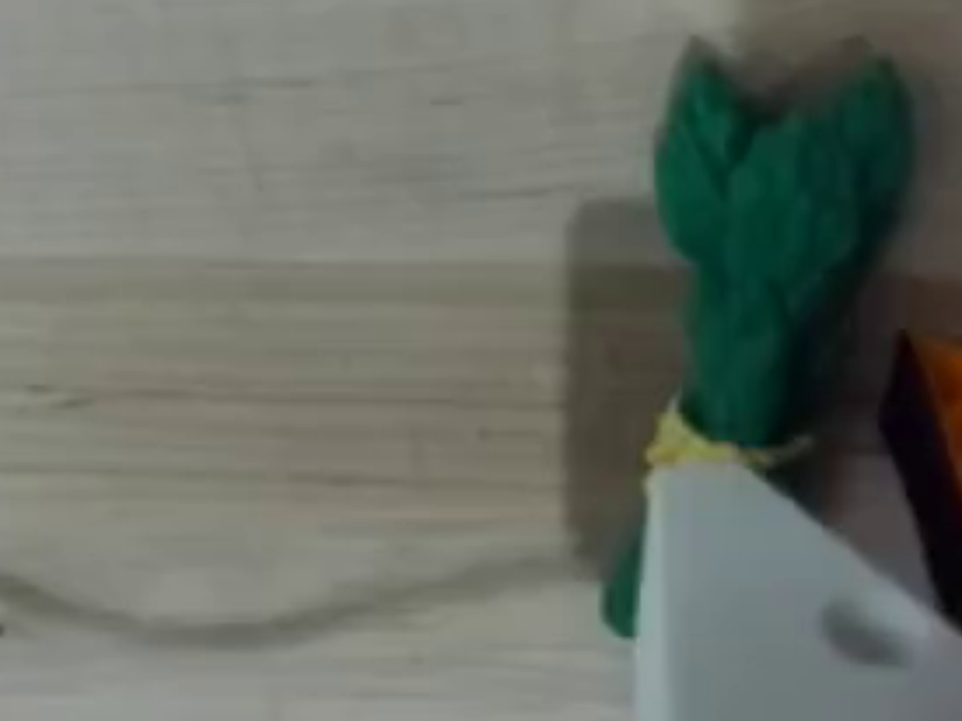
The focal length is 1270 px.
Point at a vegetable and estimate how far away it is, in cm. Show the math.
Position in the image: (764, 281)
Edges: (773, 467), (785, 114)
Size in pixels = sqrt((785 - 773)^2 + (467 - 114)^2) = 353 px
Real size: about 5.0 cm
Depth = focal length * real size / size in pixels = 1270 * 5.0 / 353 = 18.0 cm
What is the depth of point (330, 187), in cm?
18.8
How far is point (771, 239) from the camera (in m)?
0.171
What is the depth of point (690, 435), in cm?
18.6
